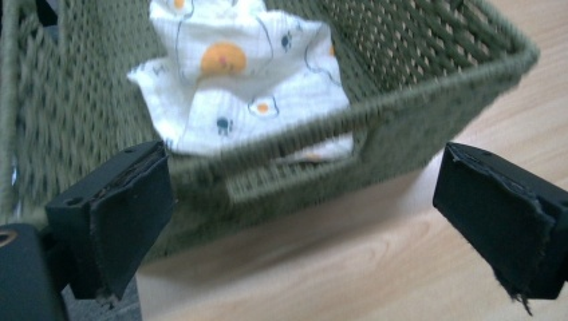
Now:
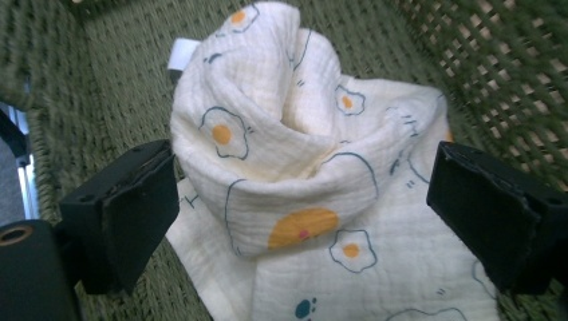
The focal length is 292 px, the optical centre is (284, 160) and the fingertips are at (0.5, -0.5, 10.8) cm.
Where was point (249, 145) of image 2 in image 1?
[195, 4]
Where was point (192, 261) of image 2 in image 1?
[152, 102]
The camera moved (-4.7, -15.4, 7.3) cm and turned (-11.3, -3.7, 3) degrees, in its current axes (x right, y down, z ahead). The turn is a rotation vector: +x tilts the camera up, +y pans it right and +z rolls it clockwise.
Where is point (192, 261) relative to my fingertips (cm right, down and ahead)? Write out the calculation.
Match in image 1: (152, 102)
Lens distortion: small
Corrected for the turn = (152, 102) rotated by (11.3, 3.7, -3) degrees = (163, 48)
Parallax in y = 48 - 261 = -213 px
Pixels from centre = 48 - 160 = -112 px
Depth = (focal length · move down - pixels from centre · move ahead) / parallax = (292 · (-15.4) - (-112) · 7.3) / (-213) = (-4496.8 - (-817.6)) / (-213) = -3679.2 / (-213) = 17.3 cm
Right of the camera = (x - centre x) · depth / focal length = (192 - 284) · 17.3 / 292 = -5.5 cm
Down from the camera = (y - centre y) · depth / focal length = (261 - 160) · 17.3 / 292 = 6.0 cm
From the fingertips = (right, down, depth) - fingertips = (-5.5, 6.0, 17.3) - (0.5, -0.5, 10.8) = (-6.0, 6.5, 6.5) cm
Is that point where the fingertips would close? no
